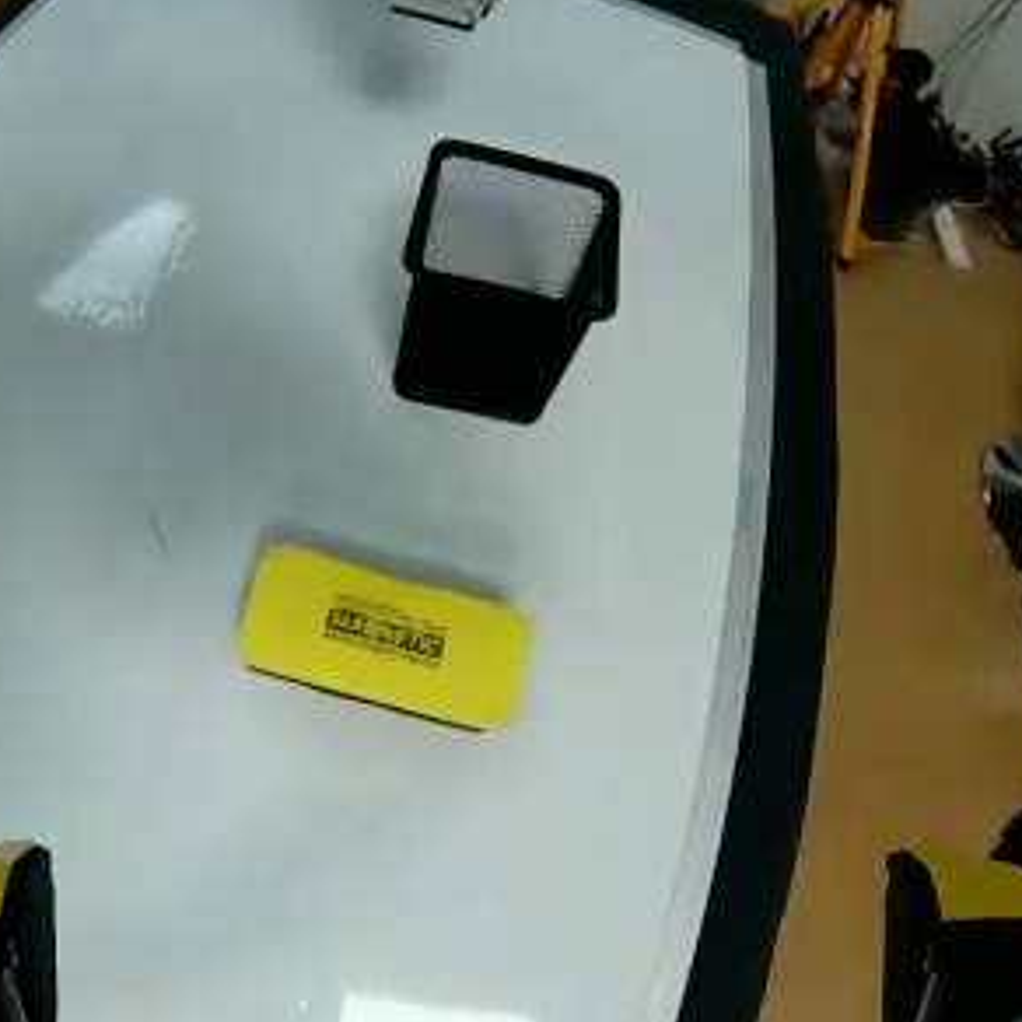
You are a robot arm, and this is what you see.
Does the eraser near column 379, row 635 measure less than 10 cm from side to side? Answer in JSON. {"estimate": true}
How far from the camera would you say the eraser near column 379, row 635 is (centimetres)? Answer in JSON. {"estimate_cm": 27.7}
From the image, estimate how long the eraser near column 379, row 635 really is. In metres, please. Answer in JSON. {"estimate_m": 0.110}
